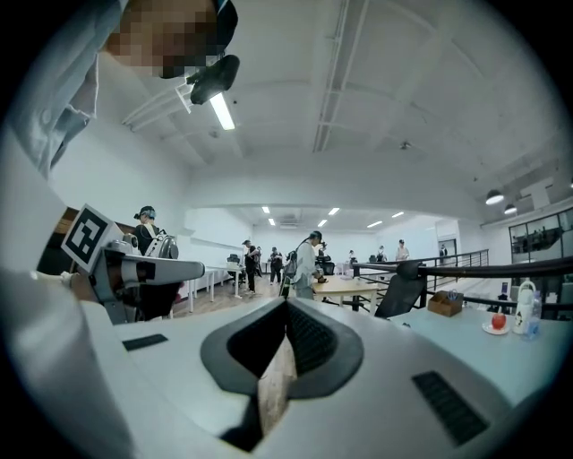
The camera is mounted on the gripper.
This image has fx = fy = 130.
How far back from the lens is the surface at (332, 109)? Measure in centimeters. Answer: It's 173.3 centimeters away.
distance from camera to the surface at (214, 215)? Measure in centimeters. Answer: Approximately 406.6 centimeters.
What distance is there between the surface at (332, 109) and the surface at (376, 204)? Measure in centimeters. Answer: About 208.4 centimeters.
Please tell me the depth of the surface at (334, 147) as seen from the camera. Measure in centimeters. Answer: I'd say 276.9 centimeters.
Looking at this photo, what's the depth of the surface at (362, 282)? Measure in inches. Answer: Approximately 72.5 inches.
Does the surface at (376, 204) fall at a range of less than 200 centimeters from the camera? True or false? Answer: false
